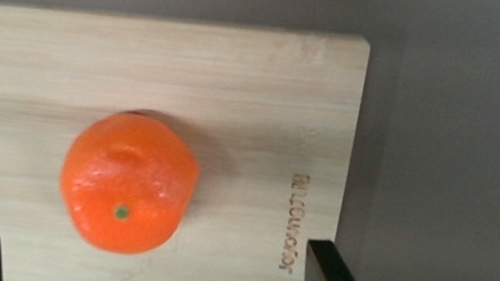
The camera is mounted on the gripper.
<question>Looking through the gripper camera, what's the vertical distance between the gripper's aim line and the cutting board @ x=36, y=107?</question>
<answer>2.8 cm up</answer>
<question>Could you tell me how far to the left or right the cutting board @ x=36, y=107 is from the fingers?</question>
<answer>8.1 cm to the left</answer>
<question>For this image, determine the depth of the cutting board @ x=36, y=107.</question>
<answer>31.3 cm</answer>
